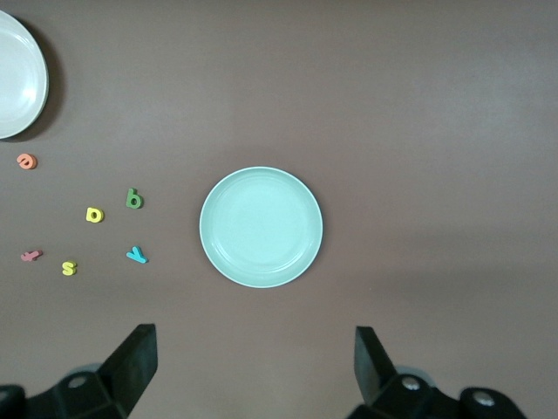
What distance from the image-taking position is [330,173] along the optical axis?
55.0cm

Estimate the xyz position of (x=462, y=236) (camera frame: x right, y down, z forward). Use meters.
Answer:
(0.300, 0.043, 0.555)

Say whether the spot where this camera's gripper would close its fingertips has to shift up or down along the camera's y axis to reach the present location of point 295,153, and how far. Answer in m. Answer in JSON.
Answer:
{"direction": "up", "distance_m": 0.153}

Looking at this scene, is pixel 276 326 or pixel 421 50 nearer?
pixel 421 50

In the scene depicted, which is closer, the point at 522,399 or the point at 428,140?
the point at 428,140

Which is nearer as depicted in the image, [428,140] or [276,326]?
[428,140]

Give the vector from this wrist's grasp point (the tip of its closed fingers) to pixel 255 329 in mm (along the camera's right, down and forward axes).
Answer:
(-35, 150, 431)

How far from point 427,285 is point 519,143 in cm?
27.0

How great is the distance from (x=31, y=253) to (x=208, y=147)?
36.6cm

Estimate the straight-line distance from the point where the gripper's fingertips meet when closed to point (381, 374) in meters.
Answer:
0.067

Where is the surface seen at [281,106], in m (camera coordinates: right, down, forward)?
(0.000, -0.167, 0.538)

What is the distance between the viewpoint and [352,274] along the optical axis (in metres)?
0.572

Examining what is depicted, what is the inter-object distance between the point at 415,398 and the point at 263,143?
484 millimetres

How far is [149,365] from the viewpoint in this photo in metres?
0.143

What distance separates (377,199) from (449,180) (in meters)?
0.118

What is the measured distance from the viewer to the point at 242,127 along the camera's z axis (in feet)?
1.790

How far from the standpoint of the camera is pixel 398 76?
0.524 meters

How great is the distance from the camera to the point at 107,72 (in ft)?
1.778

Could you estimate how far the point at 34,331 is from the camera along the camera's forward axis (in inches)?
24.15

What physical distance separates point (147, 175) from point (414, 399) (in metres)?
0.547

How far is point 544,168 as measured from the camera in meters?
0.534

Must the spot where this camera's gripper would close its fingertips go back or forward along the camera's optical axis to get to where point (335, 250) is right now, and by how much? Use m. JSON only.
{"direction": "forward", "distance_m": 0.404}

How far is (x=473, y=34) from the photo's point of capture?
51.1 cm

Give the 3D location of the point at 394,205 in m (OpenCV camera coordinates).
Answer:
(0.186, -0.009, 0.553)

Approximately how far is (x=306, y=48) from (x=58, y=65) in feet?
1.319
